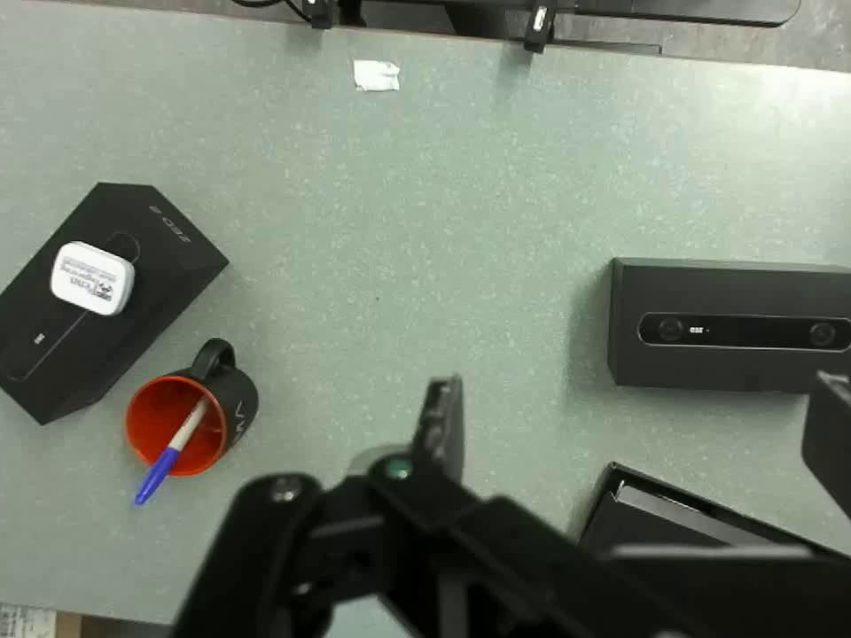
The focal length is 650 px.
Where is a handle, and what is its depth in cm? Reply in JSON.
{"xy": [217, 353], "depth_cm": 56.4}
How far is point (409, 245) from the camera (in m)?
0.602
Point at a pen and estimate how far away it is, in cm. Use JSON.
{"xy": [167, 459], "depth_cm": 55.2}
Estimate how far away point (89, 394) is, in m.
0.604
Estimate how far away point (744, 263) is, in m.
0.554
